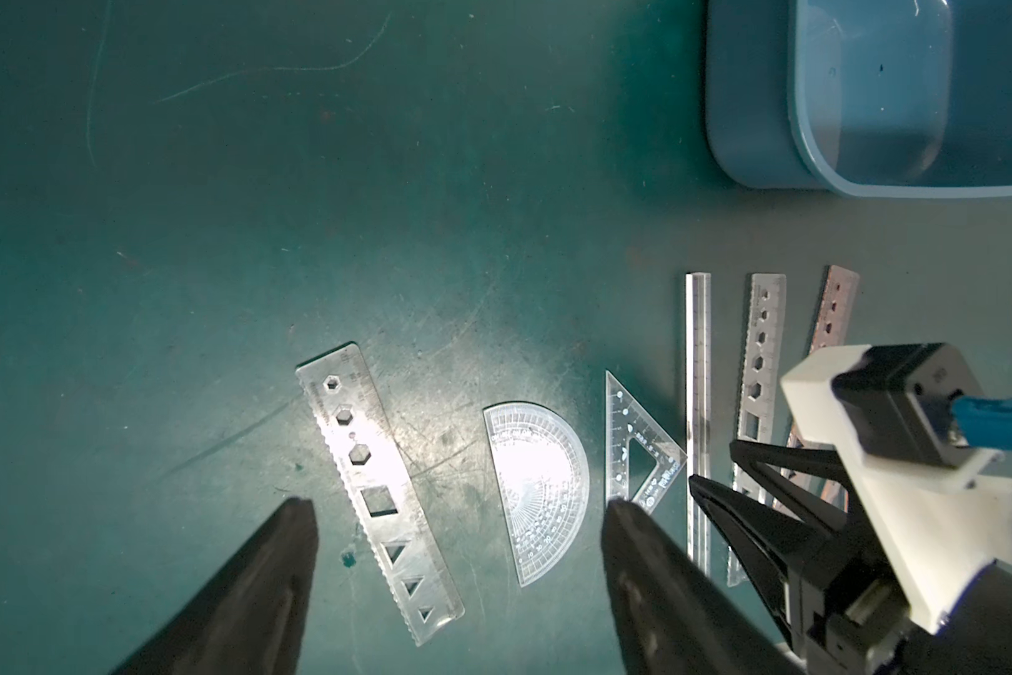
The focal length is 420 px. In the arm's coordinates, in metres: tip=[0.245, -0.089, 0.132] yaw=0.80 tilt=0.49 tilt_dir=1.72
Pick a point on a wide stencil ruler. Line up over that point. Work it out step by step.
Wide stencil ruler: at (336, 379)
Going straight down, the gripper lands at: (387, 375)
Offset right in the picture ≈ -0.025 m
Offset up in the picture ≈ 0.001 m
Picture right, in the arm's axes = (cos(yaw), sin(yaw)) = (cos(0.80), sin(0.80)) = (0.697, 0.717)
Picture up, in the arm's axes = (-sin(yaw), cos(yaw)) = (-0.717, 0.697)
Move = offset right × picture right + offset up × picture up = -0.025 × (0.697, 0.717) + 0.001 × (-0.717, 0.697) = (-0.018, -0.017) m
Target = tip + move = (0.245, -0.089) + (-0.018, -0.017) = (0.227, -0.106) m
Length of the move = √((-0.018)² + (-0.017)²) = 0.025 m
Lined up before the move (within 0.02 m)? 0.025 ≥ 0.02, so no
